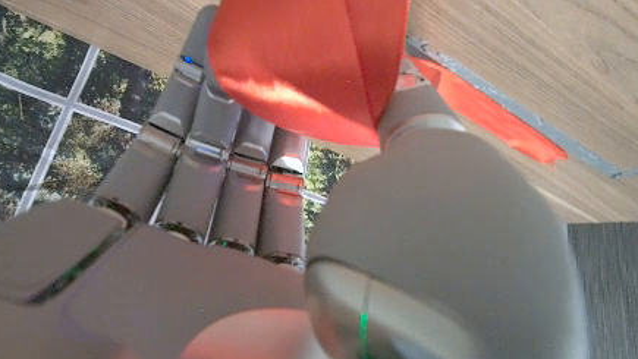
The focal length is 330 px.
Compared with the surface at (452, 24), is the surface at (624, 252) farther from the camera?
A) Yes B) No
A) Yes
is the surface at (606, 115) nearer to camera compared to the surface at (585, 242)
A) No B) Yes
B) Yes
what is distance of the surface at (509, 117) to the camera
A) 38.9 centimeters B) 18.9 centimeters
A) 38.9 centimeters
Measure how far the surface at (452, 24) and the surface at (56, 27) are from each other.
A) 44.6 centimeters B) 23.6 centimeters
A) 44.6 centimeters
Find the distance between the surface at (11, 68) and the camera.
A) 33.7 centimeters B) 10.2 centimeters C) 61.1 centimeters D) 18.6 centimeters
A) 33.7 centimeters
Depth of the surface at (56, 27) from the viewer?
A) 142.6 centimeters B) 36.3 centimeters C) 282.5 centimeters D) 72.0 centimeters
B) 36.3 centimeters
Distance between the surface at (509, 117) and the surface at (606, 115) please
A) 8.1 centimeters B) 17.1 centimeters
A) 8.1 centimeters
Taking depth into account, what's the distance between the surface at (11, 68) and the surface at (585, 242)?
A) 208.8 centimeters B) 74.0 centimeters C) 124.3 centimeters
A) 208.8 centimeters
